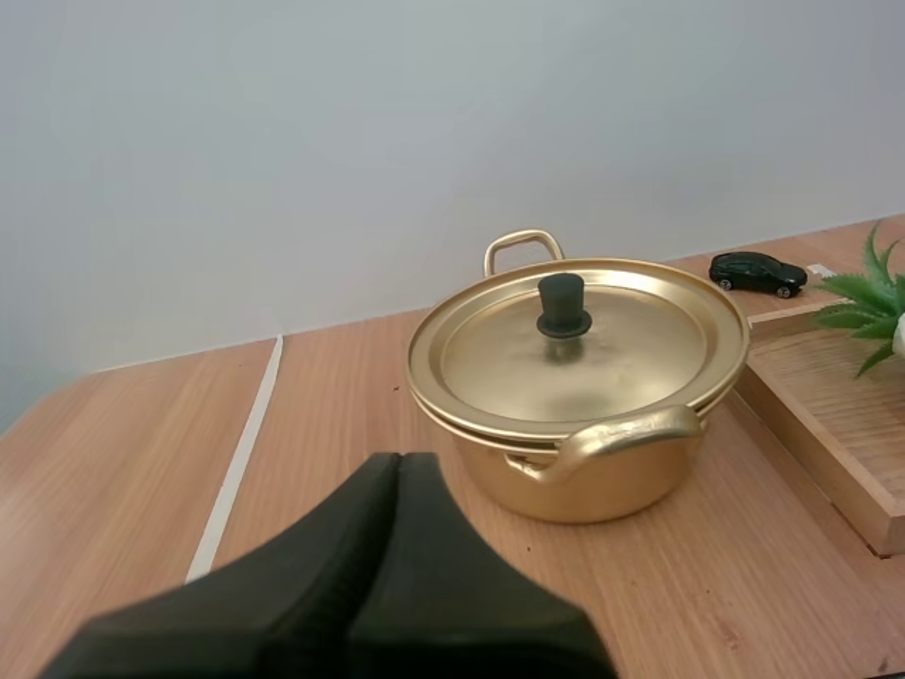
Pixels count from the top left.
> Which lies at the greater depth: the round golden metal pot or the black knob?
The black knob is the farther one.
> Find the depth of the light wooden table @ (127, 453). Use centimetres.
The light wooden table sits about 39.0 cm away.
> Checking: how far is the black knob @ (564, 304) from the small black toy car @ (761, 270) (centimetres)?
~23.0 cm
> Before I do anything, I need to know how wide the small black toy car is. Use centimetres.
About 3.0 cm, judging by the image.
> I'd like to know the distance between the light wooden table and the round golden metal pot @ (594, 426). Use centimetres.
The distance is about 35.0 cm.
